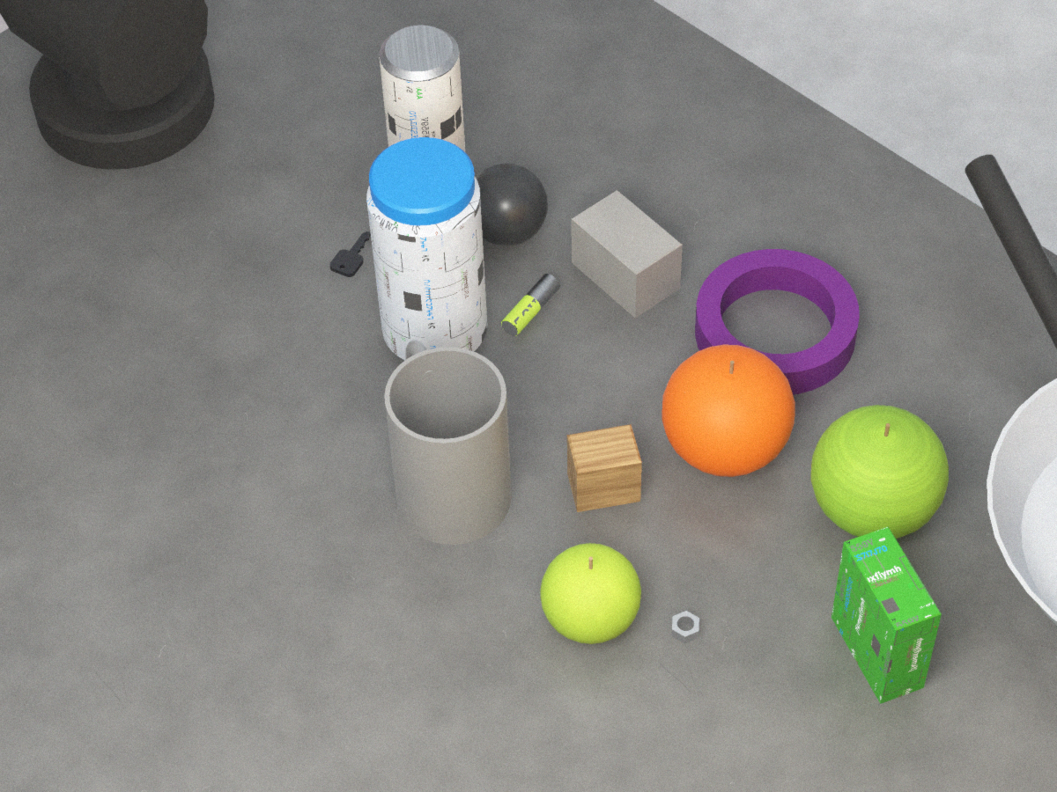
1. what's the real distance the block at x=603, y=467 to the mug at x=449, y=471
approx. 0.1 m
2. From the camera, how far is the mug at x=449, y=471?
approx. 1.3 m
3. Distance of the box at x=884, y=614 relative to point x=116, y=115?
approx. 0.7 m
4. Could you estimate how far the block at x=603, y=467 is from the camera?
approx. 1.3 m
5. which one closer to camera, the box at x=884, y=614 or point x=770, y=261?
the box at x=884, y=614
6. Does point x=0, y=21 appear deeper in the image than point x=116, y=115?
yes
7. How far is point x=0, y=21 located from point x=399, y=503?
approx. 1.4 m
